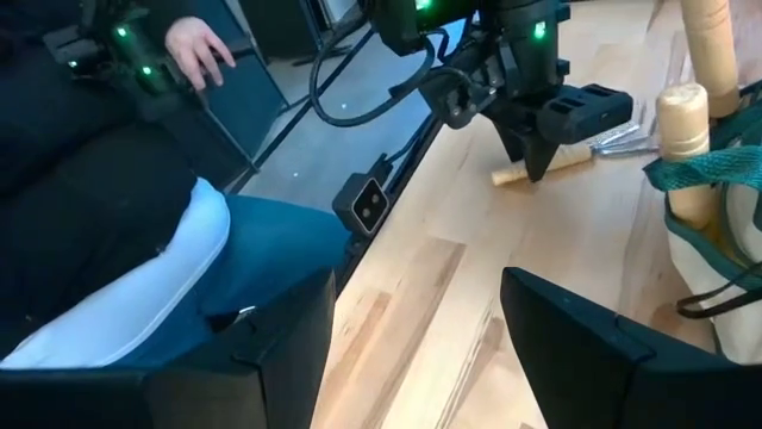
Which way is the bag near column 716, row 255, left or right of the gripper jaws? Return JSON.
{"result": "right"}
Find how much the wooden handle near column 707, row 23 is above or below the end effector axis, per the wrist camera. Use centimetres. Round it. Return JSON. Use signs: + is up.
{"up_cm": 8}
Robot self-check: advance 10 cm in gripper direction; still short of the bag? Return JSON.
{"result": false}
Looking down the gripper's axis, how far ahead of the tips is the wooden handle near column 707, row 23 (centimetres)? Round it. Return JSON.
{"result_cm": 11}
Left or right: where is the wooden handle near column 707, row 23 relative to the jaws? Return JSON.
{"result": "right"}
